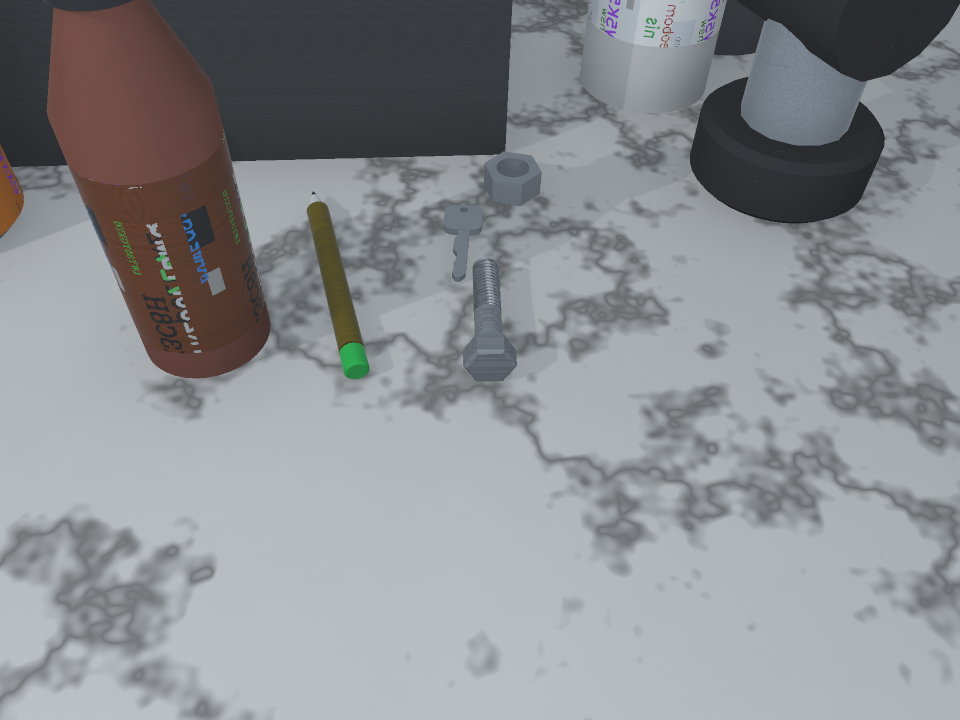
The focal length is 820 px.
* **the key near (462, 227) depth from viewpoint:** 39.4 centimeters
* **closer to viewer the bolt near (489, 338) vs the nut near (515, 186):** The bolt
* **3D distance between the pen near (337, 291) and the nut near (515, 186):** 11.0 centimeters
* **the surface at (932, 13) range from camera:** 34.3 centimeters
* **distance from the key near (462, 227) to the bolt near (489, 338):** 9.0 centimeters
* **lens-to-pen near (337, 291) distance:** 35.3 centimeters
